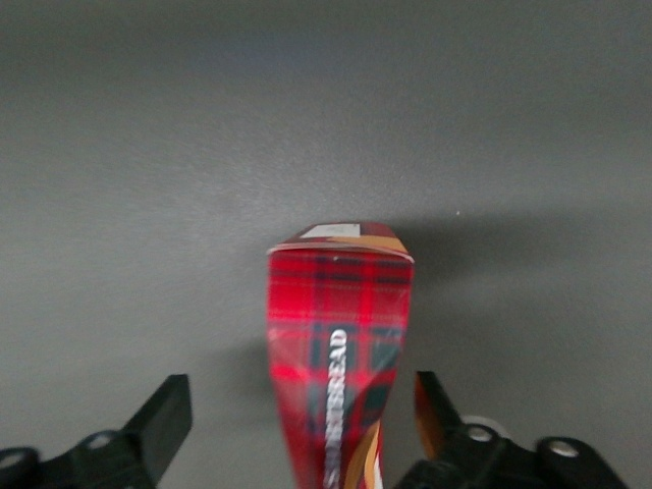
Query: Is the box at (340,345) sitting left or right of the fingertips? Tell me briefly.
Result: Right!
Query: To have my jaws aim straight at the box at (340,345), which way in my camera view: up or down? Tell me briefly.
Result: Up from the camera's view.
